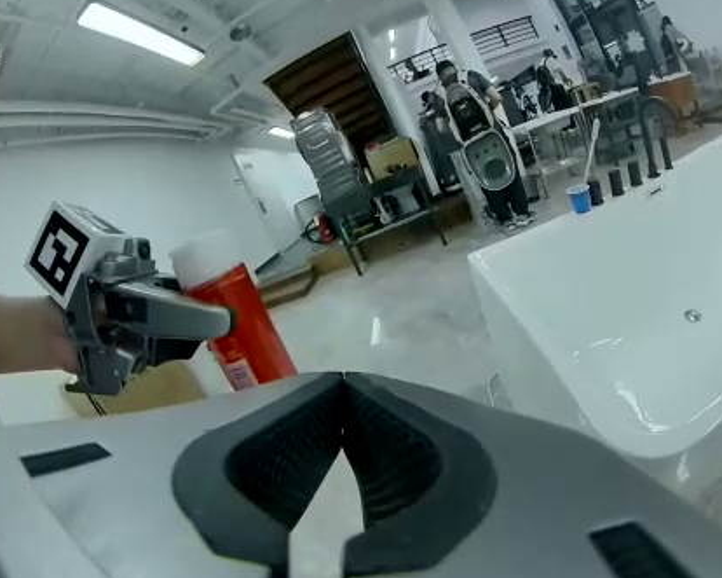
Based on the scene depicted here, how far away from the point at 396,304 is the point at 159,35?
2681mm

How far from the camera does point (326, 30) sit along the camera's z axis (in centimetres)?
207.5

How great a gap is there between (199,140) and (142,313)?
4.310m

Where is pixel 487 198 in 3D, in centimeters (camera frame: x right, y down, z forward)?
(119.7, -81.5, 225.9)

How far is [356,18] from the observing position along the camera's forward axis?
6.605 feet

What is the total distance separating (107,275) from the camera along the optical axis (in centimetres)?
15.2

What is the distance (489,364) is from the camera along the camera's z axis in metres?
1.144

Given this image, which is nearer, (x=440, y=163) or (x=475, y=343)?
(x=475, y=343)

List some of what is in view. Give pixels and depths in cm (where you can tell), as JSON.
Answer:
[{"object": "bathtub", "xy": [689, 313]}, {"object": "held bottle", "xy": [248, 327], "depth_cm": 19.8}]

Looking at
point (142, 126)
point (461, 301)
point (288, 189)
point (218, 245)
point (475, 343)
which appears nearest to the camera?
point (218, 245)

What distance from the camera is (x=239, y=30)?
1.393 m

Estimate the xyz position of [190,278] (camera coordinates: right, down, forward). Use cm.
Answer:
(-12.7, -0.5, 17.7)

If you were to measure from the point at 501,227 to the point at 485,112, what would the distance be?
105.7cm

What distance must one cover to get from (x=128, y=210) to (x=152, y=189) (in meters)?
0.459

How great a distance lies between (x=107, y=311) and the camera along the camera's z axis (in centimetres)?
15.5

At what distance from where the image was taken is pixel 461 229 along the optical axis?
2.805 meters

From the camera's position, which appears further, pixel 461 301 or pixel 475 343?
pixel 461 301

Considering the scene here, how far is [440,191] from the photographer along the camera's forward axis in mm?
3003
